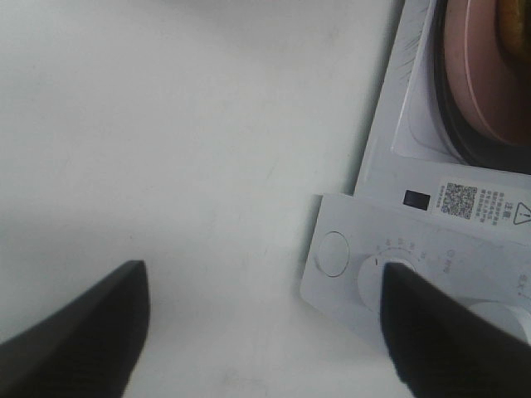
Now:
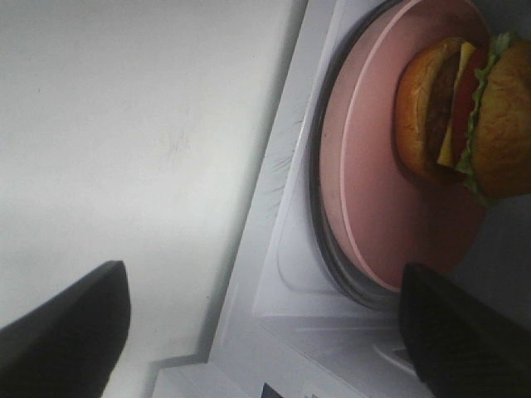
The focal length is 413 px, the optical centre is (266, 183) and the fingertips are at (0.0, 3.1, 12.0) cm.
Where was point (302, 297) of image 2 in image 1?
[425, 150]
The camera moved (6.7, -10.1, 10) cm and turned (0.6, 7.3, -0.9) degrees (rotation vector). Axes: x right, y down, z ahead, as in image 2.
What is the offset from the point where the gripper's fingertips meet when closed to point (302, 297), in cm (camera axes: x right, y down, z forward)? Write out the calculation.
Same point in image 1: (425, 150)
Lens distortion: small
Corrected for the turn = (425, 150) rotated by (-0.6, -7.3, 0.9) degrees = (367, 158)
Parallax in y = 158 − 297 = -139 px
Pixels from centre = 158 − 183 = -25 px
Depth = (focal length × move down − pixels from centre × move ahead) ÷ parallax = (413 × (-10.1) − (-25) × 10) ÷ (-139) = (-4171.3 − (-250)) ÷ (-139) = -3921.3 ÷ (-139) = 28.2 cm
Right of the camera = (x − centre x) × depth ÷ focal length = (302 − 266) × 28.2 ÷ 413 = 2.5 cm
Down from the camera = (y − centre y) × depth ÷ focal length = (297 − 183) × 28.2 ÷ 413 = 7.8 cm
From the fingertips = (right, down, depth) − fingertips = (2.5, 7.8, 28.2) − (0.0, 3.1, 12.0) = (2.5, 4.7, 16.2) cm
Between the fingers? no
